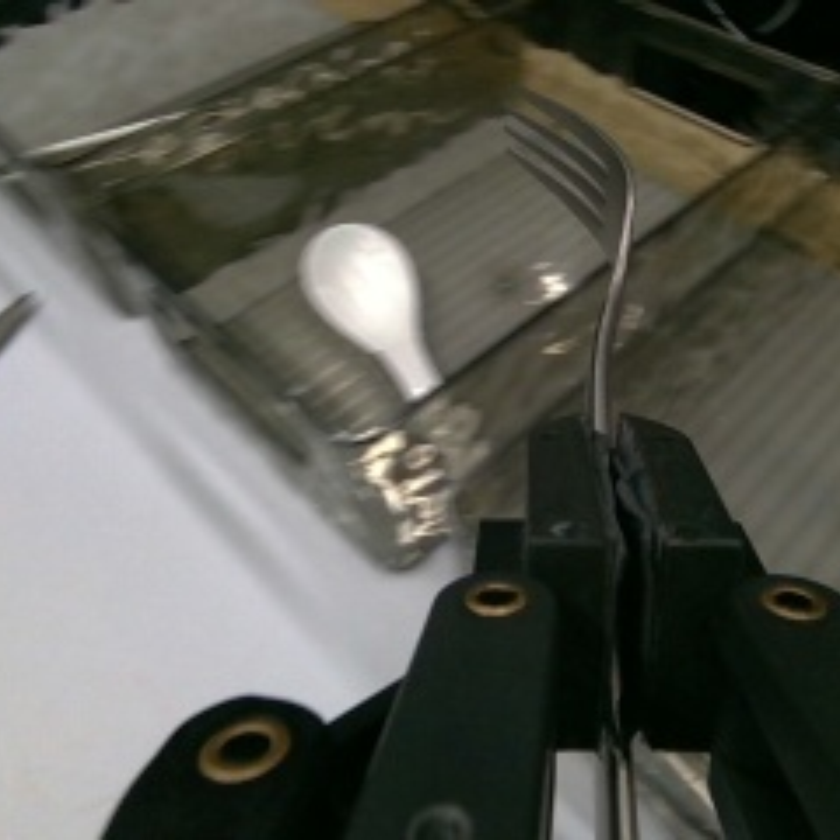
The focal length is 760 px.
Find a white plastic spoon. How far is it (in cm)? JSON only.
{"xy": [358, 274], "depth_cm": 31.9}
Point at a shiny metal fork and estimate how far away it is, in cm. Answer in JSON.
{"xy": [589, 155], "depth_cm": 17.8}
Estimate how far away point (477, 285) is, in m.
0.34
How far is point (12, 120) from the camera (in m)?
0.39
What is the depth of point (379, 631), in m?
0.24
